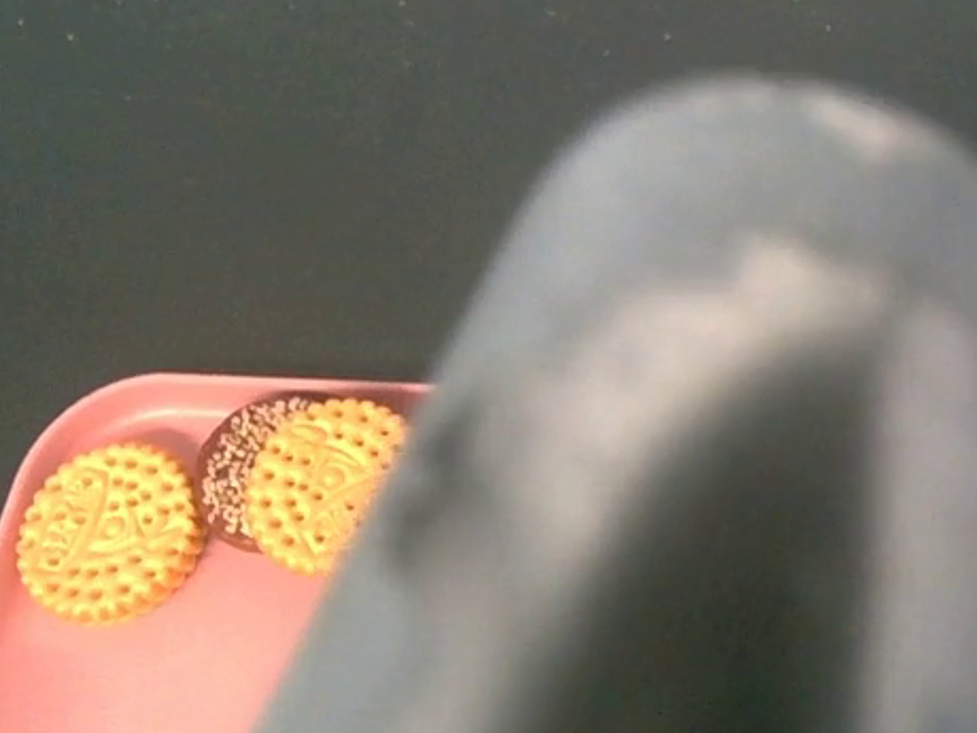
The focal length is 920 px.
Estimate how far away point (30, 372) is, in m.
0.283
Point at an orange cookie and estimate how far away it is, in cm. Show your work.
Location: (109, 532)
Edges: (17, 565), (194, 506)
Span in the image = √((194 - 17)² + (565 - 506)²) = 187 px
Real span ≈ 4.7 cm
Depth = focal length × real span / span in the image = 920 × 4.7 / 187 = 23.1 cm
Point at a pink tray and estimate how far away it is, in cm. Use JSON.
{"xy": [132, 695], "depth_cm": 23.6}
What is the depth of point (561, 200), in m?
0.315
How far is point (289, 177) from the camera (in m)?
0.322
